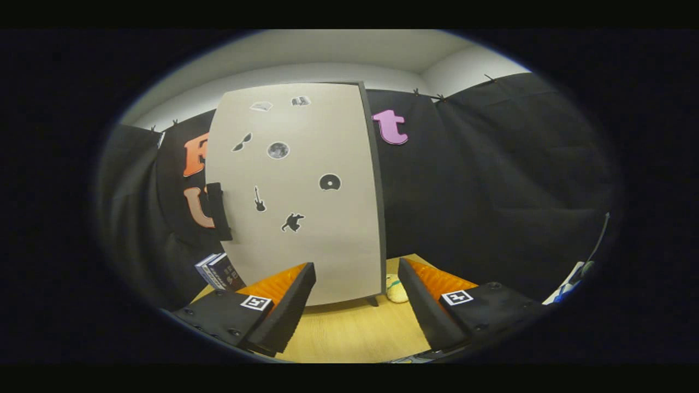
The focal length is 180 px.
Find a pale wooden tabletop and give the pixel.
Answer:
(350, 333)

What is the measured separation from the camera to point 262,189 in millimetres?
243

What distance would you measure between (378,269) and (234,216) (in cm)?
27.2

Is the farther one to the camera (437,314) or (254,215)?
(254,215)

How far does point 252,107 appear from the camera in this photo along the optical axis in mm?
221

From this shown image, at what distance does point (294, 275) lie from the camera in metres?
0.119

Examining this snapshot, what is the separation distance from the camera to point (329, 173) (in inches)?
10.49

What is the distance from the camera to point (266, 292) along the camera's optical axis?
8.7 cm

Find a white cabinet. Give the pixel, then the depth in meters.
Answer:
(297, 191), 0.257 meters

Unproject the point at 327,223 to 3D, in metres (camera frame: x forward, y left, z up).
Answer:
(0.275, 0.041, -0.036)

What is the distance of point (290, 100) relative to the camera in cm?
23.6

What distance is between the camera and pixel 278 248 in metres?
0.261

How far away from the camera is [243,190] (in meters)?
0.235

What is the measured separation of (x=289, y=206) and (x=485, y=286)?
0.258 metres

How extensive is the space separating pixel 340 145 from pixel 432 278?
24.2 cm

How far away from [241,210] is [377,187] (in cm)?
22.2

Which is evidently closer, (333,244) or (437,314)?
(437,314)

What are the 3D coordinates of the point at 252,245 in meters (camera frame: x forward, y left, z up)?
(0.248, 0.164, -0.078)
